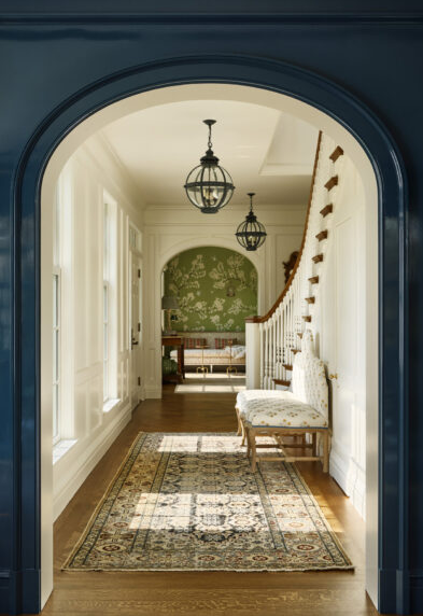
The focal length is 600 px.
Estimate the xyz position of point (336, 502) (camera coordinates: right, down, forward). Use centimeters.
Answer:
(91, 141, 438)

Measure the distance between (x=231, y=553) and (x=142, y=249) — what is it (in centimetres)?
676

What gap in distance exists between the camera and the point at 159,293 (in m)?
9.83

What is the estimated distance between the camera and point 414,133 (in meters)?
2.83

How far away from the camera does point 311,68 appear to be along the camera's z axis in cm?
286

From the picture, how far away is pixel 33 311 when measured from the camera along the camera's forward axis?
279cm

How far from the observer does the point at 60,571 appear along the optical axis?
3206 millimetres

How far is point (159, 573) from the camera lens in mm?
3185

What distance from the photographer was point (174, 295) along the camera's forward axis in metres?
14.8

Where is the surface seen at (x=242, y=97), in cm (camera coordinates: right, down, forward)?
(16, -107, 307)

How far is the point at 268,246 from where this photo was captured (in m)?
9.90

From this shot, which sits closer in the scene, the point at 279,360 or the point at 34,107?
the point at 34,107

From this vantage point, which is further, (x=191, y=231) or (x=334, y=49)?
(x=191, y=231)

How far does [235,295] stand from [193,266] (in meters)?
1.26

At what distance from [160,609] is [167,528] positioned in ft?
3.43

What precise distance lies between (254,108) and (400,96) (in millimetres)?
2609

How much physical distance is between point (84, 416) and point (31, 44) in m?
3.16

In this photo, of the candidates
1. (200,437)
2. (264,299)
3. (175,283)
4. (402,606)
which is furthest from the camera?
(175,283)

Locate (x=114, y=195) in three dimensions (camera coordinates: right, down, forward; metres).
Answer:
(-1.10, -1.28, 6.86)

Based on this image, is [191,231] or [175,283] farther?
[175,283]

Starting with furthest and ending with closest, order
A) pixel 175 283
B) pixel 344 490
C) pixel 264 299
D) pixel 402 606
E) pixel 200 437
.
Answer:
pixel 175 283 → pixel 264 299 → pixel 200 437 → pixel 344 490 → pixel 402 606

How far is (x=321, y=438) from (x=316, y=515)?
154 cm

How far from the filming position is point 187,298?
14.9m
